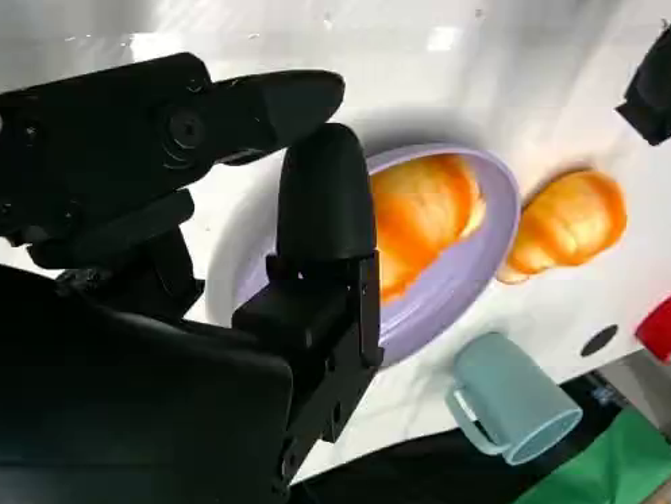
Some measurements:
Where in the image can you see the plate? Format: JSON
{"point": [465, 277]}
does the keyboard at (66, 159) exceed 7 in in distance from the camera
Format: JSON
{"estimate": null}
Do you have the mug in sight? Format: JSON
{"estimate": true}
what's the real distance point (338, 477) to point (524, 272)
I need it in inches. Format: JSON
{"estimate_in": 22.5}
